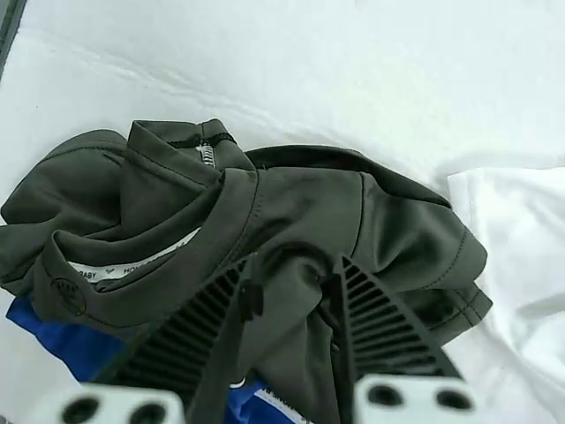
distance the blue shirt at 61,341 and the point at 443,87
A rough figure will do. 0.27m
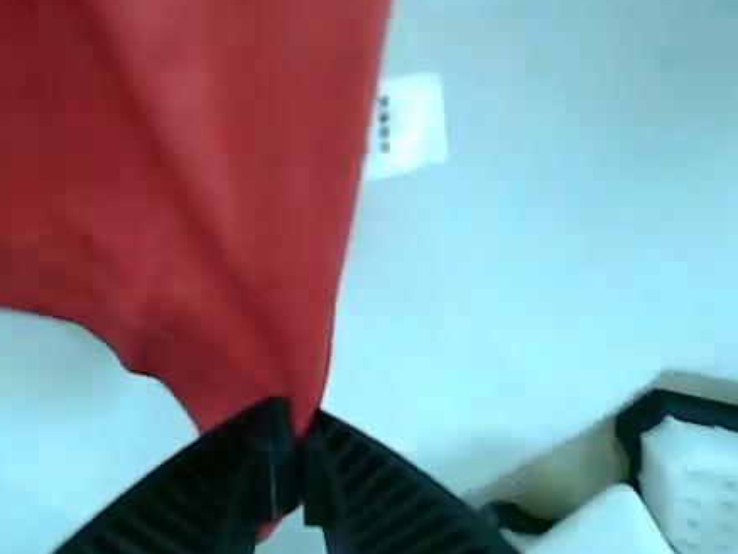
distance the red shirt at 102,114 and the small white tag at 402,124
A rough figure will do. 0.06m
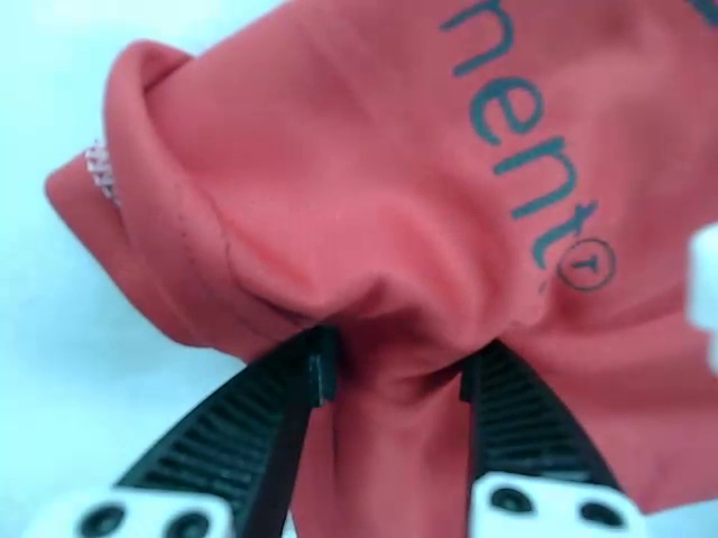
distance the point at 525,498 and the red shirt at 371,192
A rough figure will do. 0.06m
